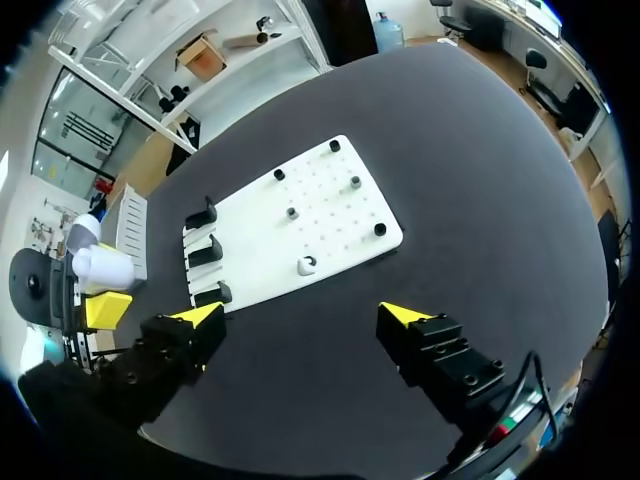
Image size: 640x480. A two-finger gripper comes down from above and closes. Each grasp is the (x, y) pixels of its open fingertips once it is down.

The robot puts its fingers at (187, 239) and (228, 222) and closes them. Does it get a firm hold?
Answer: No

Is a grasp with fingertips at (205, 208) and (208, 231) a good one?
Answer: Yes

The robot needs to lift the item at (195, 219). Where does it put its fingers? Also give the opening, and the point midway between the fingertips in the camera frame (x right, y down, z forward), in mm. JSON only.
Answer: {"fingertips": [[205, 208], [208, 230]], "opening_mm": 40, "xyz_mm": [-152, -21, 294]}

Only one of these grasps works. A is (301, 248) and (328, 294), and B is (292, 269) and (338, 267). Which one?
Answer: B

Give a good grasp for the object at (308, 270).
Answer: [[289, 275], [341, 265]]

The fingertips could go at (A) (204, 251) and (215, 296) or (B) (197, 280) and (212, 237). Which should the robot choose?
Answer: B

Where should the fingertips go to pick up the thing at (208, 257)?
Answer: [[209, 242], [214, 270]]

